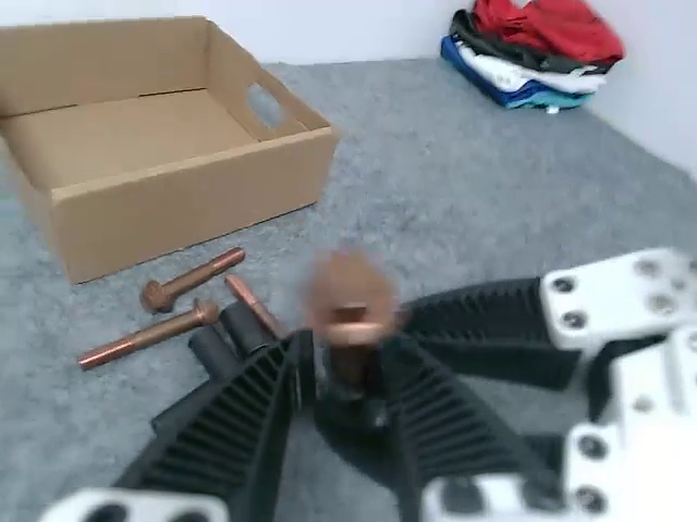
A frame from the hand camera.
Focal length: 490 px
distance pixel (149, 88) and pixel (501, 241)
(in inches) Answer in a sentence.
I get 13.1 inches.
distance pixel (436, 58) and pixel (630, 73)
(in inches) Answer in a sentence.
I get 9.6 inches.
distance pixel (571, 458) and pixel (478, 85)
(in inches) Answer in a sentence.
I get 24.0 inches.
